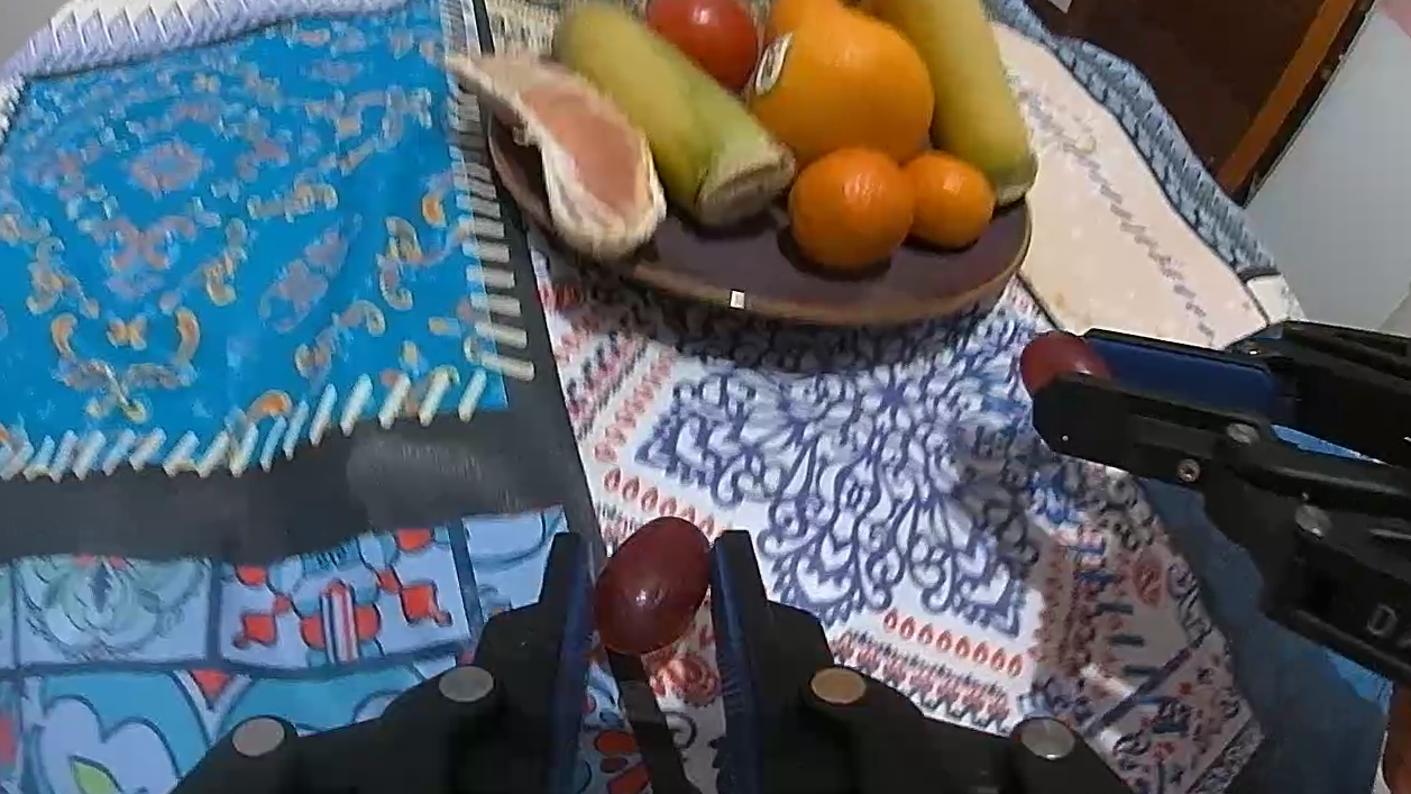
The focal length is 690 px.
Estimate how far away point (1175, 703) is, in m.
0.135
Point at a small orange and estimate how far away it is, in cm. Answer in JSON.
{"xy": [851, 199], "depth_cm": 18.1}
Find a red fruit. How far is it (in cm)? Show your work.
Position in the image: (657, 578)
Endpoints: (606, 563), (695, 609)
Size in pixels = sqrt((695 - 606)^2 + (609 - 563)^2) = 100 px
Real size ≈ 1.8 cm
Distance = focal length * real size / size in pixels = 690 * 1.8 / 100 = 12.4 cm
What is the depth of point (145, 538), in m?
0.136
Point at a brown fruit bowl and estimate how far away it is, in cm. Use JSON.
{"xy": [751, 270], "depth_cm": 19.6}
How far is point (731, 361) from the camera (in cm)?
19.0
